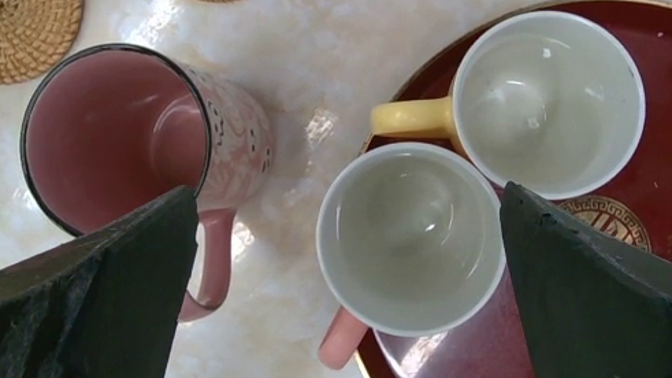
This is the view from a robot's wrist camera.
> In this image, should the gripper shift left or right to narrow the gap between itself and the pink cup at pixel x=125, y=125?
left
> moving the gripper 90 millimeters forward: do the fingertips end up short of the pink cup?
Yep.
